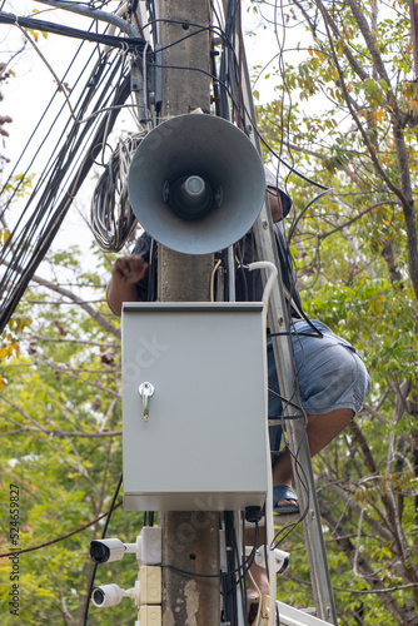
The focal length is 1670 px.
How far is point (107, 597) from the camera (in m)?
6.074
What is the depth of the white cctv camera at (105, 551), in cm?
608.2
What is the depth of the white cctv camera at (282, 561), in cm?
685.2
